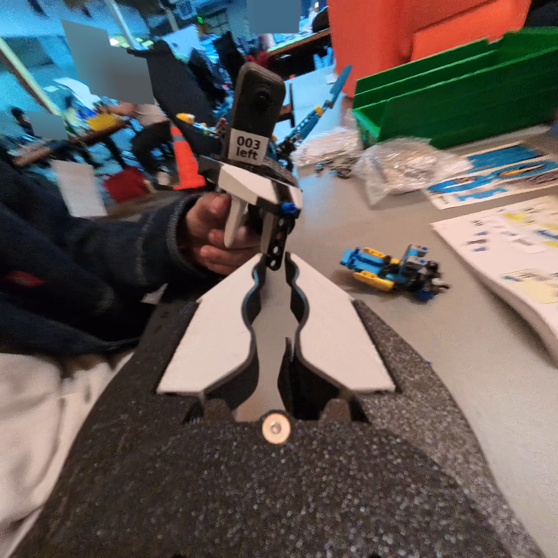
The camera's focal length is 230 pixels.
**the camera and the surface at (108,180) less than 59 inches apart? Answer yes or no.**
No.

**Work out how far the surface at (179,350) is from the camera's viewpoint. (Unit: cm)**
Estimated at 7.4 centimetres.

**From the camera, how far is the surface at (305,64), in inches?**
Depth: 91.7 inches.

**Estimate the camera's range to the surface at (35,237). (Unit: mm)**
I'd estimate 258 millimetres.

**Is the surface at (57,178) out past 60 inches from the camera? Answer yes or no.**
Yes.

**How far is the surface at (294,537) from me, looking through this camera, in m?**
0.038 metres or so.

